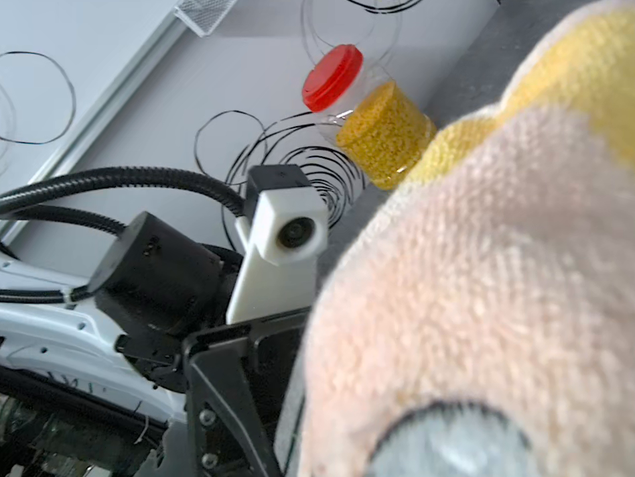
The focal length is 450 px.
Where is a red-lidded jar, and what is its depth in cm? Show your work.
Location: (373, 124)
Endpoints: (336, 146), (396, 83)
Size in the image = √((396 − 336)² + (146 − 83)²) = 87 px
Real size ≈ 12.6 cm
Distance from the camera = focal length × real size / size in the image = 450 × 12.6 / 87 = 65.2 cm
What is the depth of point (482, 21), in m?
0.921
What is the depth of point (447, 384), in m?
0.056
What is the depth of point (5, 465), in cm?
110.4
